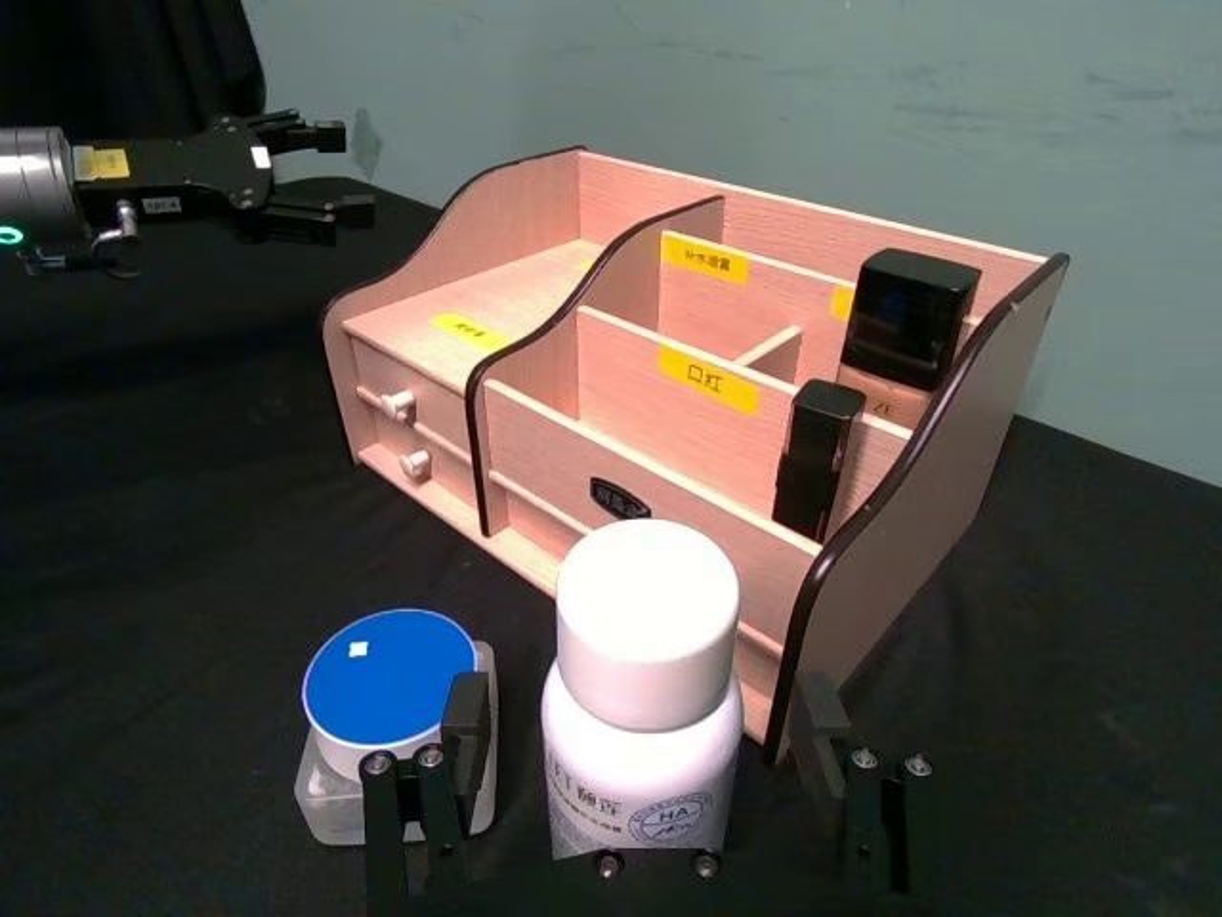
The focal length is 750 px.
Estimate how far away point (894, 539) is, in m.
0.261
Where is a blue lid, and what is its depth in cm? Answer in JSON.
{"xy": [375, 688], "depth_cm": 22.9}
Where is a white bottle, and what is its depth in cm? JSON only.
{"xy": [642, 698], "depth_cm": 13.7}
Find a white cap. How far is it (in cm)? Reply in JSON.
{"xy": [646, 591], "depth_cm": 14.0}
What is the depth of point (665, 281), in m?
0.375
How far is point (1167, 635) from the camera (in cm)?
31.5
